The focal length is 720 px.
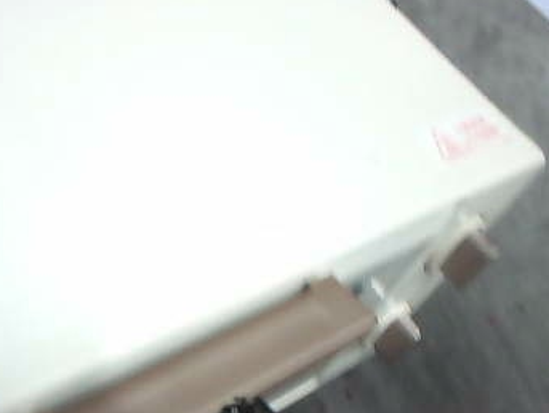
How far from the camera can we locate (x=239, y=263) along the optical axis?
0.802 feet

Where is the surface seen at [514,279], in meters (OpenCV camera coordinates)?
(0.201, 0.062, 0.617)

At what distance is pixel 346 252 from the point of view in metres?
0.270

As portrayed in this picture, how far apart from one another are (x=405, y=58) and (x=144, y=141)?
0.160m

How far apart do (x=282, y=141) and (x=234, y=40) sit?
65 millimetres

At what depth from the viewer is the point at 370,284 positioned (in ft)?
1.098

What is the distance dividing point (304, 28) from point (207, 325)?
18.4cm

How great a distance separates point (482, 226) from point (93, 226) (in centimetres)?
20.6

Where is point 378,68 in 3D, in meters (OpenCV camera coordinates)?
(0.049, -0.066, 0.358)

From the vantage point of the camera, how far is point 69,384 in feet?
0.657

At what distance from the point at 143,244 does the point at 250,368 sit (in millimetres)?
54

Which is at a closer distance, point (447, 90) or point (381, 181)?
point (381, 181)

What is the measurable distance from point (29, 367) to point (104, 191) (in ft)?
0.238

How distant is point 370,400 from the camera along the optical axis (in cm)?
47.9

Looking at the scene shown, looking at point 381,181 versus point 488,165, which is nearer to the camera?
point 381,181

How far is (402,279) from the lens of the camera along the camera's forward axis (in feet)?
1.193

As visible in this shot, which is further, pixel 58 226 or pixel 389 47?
pixel 389 47

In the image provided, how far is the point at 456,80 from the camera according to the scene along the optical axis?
1.227 feet

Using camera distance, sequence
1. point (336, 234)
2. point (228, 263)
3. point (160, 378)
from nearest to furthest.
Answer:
point (160, 378), point (228, 263), point (336, 234)

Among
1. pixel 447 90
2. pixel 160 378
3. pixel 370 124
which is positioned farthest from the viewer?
pixel 447 90

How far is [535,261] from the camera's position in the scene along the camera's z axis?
641 millimetres

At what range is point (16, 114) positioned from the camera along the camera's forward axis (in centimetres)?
25.7

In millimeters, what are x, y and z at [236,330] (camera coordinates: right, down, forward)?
(-13, 41, 240)
